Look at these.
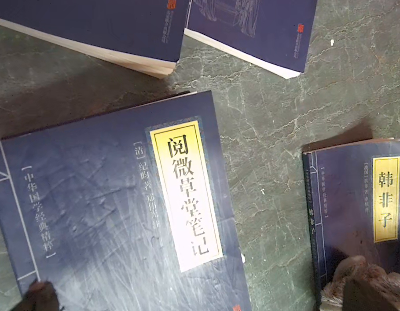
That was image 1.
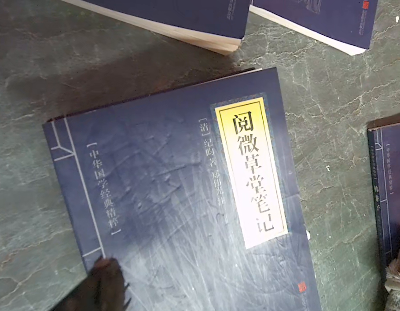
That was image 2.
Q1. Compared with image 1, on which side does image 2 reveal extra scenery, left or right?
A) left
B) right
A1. A

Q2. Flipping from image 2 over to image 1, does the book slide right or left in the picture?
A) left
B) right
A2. A

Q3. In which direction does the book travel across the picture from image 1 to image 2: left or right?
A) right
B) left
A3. A

